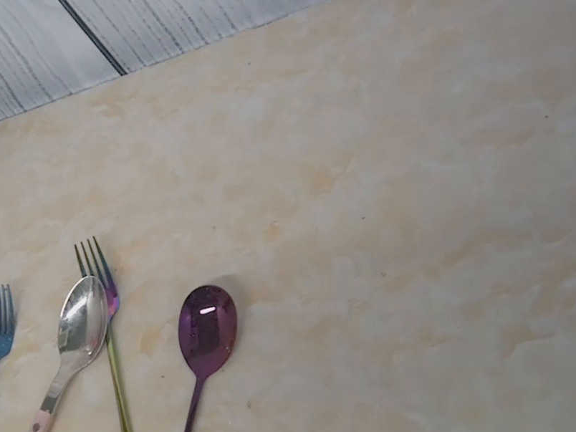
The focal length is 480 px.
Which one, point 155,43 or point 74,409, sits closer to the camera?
point 74,409

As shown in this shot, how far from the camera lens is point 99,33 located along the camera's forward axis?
0.44 m

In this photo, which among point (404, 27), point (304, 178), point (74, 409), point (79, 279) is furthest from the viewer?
point (404, 27)

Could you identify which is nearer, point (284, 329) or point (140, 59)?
point (284, 329)

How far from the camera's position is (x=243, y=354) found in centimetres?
30.1

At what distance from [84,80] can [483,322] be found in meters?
0.38

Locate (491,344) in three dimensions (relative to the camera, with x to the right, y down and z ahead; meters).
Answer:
(0.103, 0.067, 0.295)

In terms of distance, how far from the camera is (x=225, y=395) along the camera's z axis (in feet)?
0.94

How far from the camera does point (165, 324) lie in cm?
31.6

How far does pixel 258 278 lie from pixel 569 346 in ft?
0.53

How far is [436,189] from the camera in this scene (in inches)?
13.83

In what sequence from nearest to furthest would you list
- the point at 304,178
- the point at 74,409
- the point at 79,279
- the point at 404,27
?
the point at 74,409 < the point at 79,279 < the point at 304,178 < the point at 404,27

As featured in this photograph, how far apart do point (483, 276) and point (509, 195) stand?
2.09 inches

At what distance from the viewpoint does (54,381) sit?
293 millimetres

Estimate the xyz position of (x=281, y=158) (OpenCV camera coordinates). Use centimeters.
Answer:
(-0.9, -3.7, 38.0)

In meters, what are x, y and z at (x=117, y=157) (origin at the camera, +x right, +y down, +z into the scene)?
(-0.144, -0.048, 0.402)

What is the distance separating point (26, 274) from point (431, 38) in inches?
13.56

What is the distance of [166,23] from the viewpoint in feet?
1.46

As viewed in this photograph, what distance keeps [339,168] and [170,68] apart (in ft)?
0.61

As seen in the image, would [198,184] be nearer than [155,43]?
Yes

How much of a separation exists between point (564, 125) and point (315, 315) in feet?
0.60

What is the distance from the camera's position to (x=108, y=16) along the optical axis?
43.4cm

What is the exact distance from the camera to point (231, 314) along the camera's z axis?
0.30m
